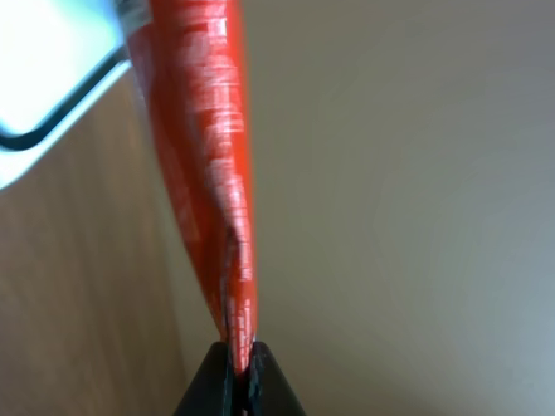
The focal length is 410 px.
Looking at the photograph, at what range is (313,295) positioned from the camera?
43.1cm

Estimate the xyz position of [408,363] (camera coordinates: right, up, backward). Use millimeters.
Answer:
(143, -172, -460)

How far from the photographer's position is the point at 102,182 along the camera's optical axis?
0.31 m

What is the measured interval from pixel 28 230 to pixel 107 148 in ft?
0.30

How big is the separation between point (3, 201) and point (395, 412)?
509mm

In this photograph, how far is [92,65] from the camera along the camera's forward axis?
0.15m

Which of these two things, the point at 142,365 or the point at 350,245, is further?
the point at 142,365

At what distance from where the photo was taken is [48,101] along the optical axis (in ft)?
0.46

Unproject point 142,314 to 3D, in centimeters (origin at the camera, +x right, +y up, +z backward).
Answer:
(-15.4, -12.3, -45.4)

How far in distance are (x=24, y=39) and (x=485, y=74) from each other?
23.9cm

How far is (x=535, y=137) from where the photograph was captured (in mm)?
266

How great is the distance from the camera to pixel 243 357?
8.0 centimetres

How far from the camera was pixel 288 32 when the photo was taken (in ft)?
0.86

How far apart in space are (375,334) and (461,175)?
0.22m

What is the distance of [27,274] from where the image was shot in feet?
0.82

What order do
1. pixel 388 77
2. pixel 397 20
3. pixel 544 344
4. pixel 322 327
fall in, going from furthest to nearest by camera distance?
pixel 322 327, pixel 544 344, pixel 388 77, pixel 397 20

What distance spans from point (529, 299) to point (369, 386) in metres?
0.23

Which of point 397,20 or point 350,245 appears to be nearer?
point 397,20

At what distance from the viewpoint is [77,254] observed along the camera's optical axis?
0.986ft

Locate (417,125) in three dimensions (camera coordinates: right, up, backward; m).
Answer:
(0.092, 0.055, -0.281)

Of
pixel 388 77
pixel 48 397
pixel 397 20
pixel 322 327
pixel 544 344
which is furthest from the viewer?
pixel 322 327

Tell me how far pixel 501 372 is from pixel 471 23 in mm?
350

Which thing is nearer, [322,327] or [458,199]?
[458,199]
